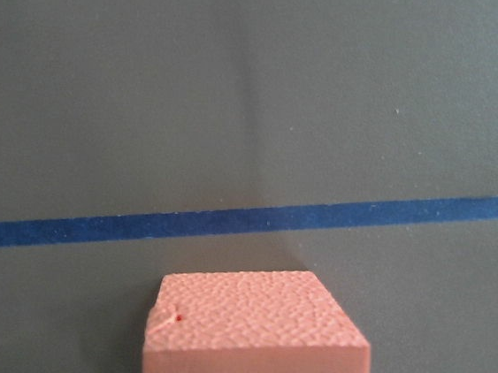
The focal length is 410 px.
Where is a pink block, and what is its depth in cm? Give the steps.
Location: (261, 322)
Edge pixels: (148, 322), (351, 322)
Apparent size = 351 - 148 = 203 px
Real size ≈ 6.1 cm
Distance from the camera = focal length × real size / apparent size = 410 × 6.1 / 203 = 12.3 cm
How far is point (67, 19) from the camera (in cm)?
15.4
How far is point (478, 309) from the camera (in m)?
0.170
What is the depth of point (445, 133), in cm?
16.6
